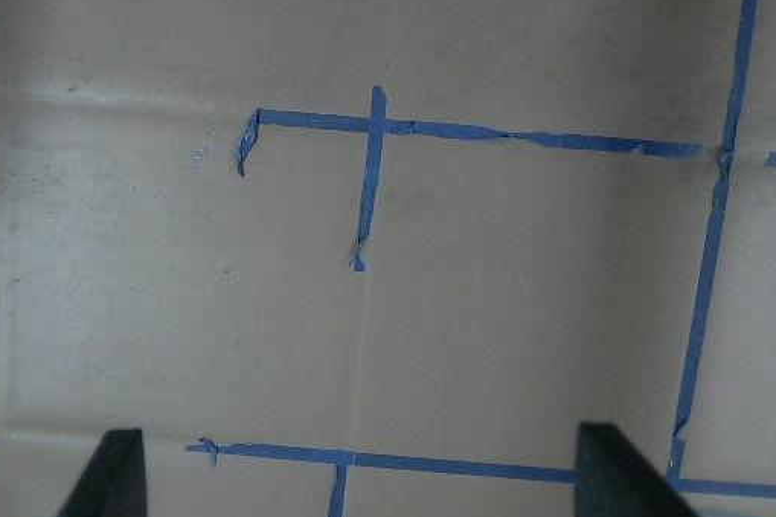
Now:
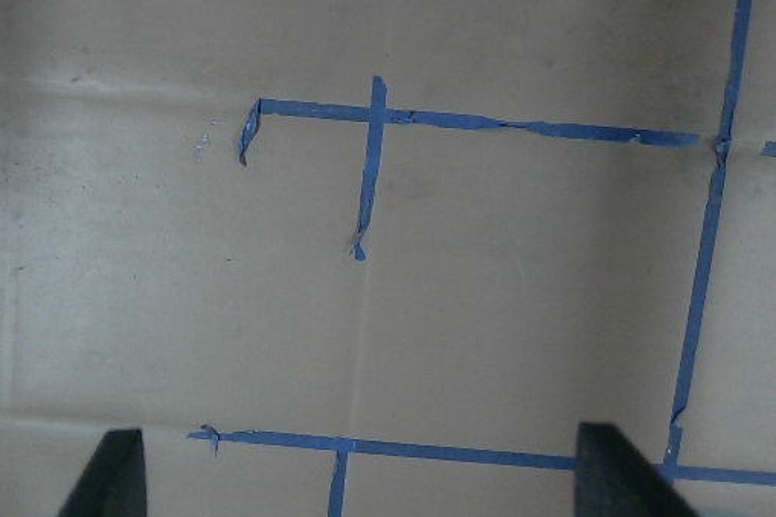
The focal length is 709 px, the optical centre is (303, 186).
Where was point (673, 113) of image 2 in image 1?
[676, 124]
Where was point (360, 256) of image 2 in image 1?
[360, 268]
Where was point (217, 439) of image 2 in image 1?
[215, 452]
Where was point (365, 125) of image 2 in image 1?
[364, 136]
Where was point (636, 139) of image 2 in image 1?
[638, 150]
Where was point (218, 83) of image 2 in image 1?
[216, 93]
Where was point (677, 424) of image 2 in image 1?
[680, 437]
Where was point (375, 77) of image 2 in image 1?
[375, 87]
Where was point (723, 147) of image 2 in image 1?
[726, 158]
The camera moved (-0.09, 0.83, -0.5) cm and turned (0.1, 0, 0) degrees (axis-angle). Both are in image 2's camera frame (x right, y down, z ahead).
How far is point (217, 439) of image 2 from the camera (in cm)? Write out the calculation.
Match in image 1: (215, 452)
Lens distortion: small
With the camera's turn undone = (215, 452) rotated by (-0.1, 0, 0) degrees = (215, 453)
Parallax in y = 453 - 439 = 14 px
Pixels from centre = 453 - 186 = 267 px
Depth = (focal length × move down - pixels from centre × move ahead) / parallax = (709 × 0.83 - 267 × (-0.5)) / 14 = (588.47 - (-133.5)) / 14 = 721.97 / 14 = 51.6 cm
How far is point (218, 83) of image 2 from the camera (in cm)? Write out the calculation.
Match in image 1: (216, 93)
Lens distortion: small
With the camera's turn undone = (216, 93) rotated by (-0.1, 0, 0) degrees = (216, 94)
Parallax in y = 94 - 83 = 11 px
Pixels from centre = 94 - 186 = -92 px
Depth = (focal length × move down - pixels from centre × move ahead) / parallax = (709 × 0.83 - (-92) × (-0.5)) / 11 = (588.47 - 46) / 11 = 542.47 / 11 = 49.3 cm
